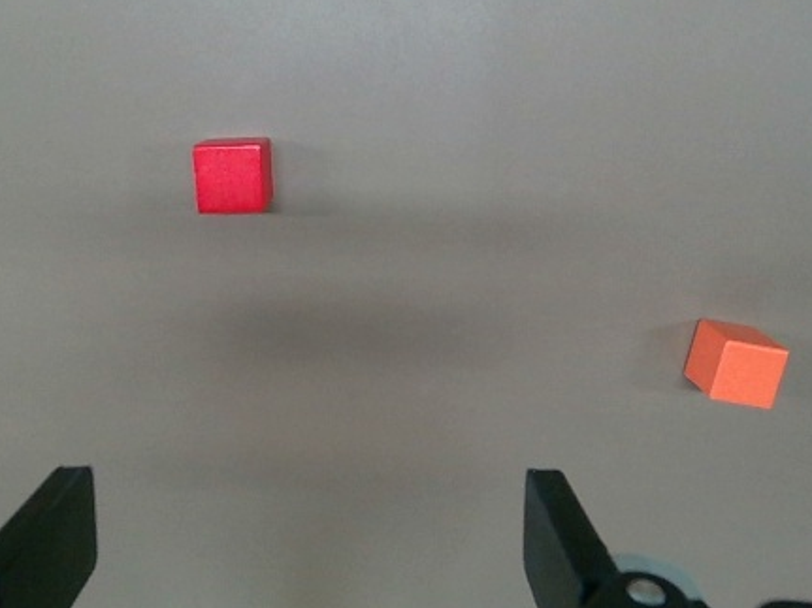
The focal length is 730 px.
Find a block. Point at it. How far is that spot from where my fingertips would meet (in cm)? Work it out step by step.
Where the fingertips would meet: at (312, 485), depth ≈ 16.4 cm
Block: at (735, 362), depth ≈ 54.9 cm
Forward = object depth - fingertip depth = 54.9 - 16.4 = 38.5 cm
Right of the fingertips ≈ 29.6 cm
Down from the fingertips ≈ 5.4 cm
Distance = sqrt(forward^2 + right^2 + down^2) = sqrt(38.5^2 + 29.6^2 + 5.4^2) = 48.9 cm
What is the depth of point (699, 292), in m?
0.589
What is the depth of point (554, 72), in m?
0.553
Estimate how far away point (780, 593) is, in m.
0.646
